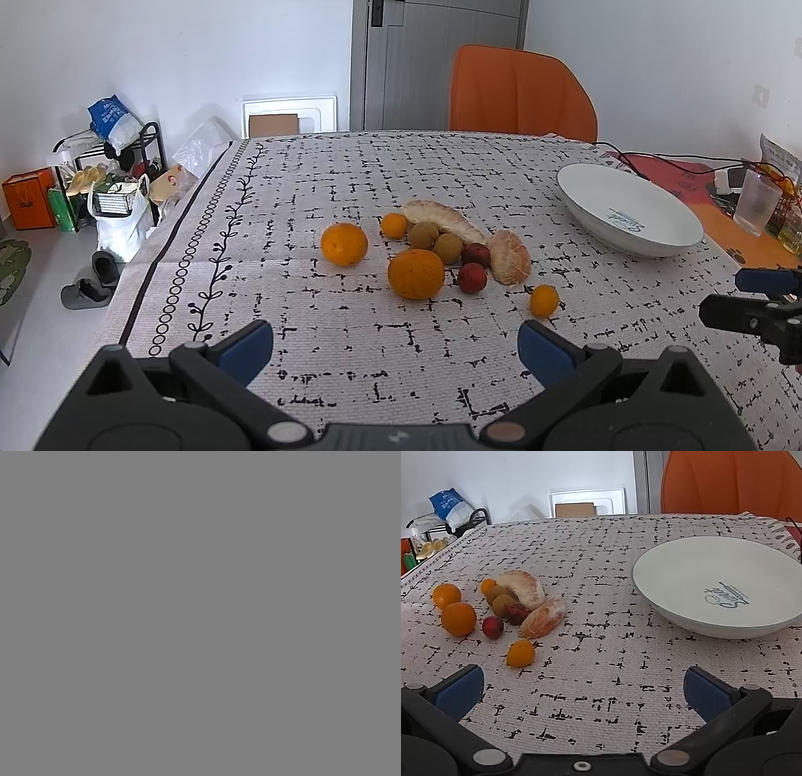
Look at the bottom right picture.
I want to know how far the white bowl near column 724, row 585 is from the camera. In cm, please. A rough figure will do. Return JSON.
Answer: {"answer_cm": 36}
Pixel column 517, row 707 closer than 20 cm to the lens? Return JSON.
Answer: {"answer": false}
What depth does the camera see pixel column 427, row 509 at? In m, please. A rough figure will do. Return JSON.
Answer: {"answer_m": 2.00}
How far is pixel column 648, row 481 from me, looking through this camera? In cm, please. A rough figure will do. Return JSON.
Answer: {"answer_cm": 167}
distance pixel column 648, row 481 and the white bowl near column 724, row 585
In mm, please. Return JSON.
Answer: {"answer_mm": 1508}
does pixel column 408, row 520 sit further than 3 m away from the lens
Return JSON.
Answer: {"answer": false}
